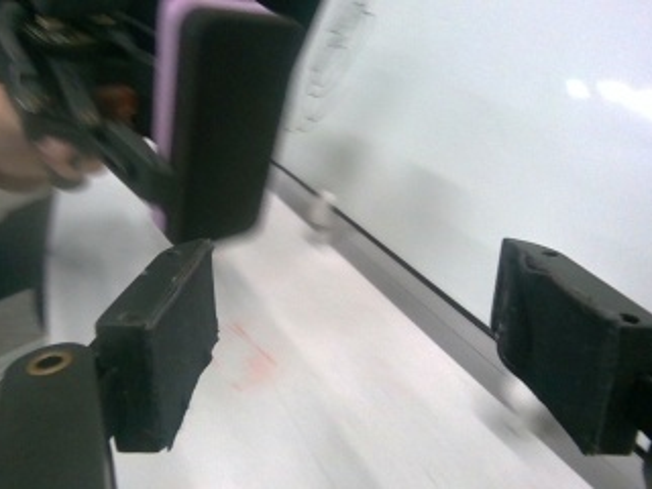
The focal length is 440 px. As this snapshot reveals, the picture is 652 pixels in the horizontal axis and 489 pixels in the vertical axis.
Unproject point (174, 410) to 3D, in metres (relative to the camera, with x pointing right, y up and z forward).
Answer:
(-0.026, -0.028, 0.074)

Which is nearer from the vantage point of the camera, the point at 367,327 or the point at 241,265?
the point at 367,327

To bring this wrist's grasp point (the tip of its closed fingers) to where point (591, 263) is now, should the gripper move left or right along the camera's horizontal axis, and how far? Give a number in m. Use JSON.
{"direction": "right", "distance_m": 0.092}

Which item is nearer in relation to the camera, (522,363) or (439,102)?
(522,363)

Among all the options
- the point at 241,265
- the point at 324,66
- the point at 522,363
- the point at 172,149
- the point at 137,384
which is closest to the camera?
the point at 137,384

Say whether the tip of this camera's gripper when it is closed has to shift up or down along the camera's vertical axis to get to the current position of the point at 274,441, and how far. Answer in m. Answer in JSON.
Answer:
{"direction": "down", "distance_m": 0.082}

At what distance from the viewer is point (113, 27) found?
0.229 meters

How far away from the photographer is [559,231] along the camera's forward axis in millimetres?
176

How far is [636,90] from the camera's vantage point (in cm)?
16.6

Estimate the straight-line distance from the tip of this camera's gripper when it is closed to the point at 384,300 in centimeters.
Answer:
14.7

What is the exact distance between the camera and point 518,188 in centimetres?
19.3

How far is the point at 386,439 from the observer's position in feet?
0.624

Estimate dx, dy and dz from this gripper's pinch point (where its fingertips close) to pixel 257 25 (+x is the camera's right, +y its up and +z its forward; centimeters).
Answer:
(-3.0, 8.3, 4.1)

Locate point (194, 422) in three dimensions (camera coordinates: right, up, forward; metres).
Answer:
(-0.063, -0.086, 0.211)

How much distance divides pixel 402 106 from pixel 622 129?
12.0 cm

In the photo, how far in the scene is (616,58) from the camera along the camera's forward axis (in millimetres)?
174

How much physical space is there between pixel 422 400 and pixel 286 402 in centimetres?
6.4

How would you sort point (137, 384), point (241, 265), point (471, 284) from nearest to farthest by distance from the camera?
point (137, 384)
point (471, 284)
point (241, 265)

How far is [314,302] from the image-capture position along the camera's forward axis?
0.864 feet

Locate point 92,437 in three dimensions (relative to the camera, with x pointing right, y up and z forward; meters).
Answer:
(-0.028, -0.023, 0.051)

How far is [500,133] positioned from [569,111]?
0.030m

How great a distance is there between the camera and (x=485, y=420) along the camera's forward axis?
7.47 inches

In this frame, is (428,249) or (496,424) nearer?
(496,424)

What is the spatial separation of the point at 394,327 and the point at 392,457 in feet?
0.232

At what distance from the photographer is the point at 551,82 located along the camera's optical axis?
19.2cm

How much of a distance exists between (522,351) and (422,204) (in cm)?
14.9

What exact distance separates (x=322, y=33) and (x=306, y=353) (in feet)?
0.811
